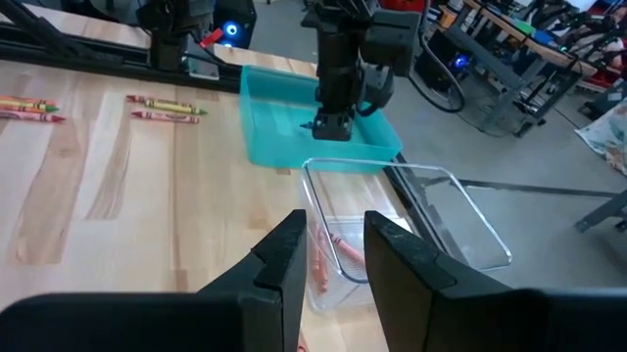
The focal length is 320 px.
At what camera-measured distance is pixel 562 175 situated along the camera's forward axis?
2.994 metres

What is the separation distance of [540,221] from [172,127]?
8.613ft

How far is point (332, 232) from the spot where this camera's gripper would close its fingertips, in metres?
0.332

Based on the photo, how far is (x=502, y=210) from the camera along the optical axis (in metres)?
2.202

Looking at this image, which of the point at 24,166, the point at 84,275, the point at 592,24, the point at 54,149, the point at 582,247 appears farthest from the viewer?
the point at 592,24

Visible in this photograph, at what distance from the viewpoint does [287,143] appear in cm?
45.8

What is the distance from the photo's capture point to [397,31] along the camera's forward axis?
14.87 inches

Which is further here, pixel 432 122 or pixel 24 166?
pixel 432 122

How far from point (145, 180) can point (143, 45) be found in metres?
0.338

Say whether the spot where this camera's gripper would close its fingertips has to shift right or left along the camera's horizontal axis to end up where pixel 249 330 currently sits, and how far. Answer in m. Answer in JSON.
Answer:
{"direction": "left", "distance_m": 0.017}

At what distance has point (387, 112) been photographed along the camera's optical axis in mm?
2692

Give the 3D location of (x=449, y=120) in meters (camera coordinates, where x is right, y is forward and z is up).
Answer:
(1.315, 2.998, 0.507)

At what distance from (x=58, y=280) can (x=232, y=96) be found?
0.389 meters

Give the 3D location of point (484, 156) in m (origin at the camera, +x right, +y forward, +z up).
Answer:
(1.492, 2.706, 0.148)

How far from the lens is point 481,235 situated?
1.334ft

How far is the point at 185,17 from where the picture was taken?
0.461m

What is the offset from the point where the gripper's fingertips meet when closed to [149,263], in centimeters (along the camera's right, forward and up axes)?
(-17.4, 21.2, -7.3)

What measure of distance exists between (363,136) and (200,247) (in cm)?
38.6

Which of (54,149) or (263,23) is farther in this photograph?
(263,23)

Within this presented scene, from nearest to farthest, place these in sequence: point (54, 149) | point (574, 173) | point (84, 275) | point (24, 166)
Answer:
point (84, 275)
point (24, 166)
point (54, 149)
point (574, 173)

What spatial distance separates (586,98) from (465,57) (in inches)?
101.49

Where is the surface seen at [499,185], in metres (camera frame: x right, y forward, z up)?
(1.470, 2.455, -0.087)

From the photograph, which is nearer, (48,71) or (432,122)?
(48,71)

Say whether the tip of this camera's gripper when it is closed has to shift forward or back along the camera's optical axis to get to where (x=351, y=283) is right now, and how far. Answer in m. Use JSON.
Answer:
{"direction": "forward", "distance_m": 0.163}

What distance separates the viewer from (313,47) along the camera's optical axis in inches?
119.94

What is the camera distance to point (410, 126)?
2657 millimetres

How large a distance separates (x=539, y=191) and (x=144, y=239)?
307.9 cm
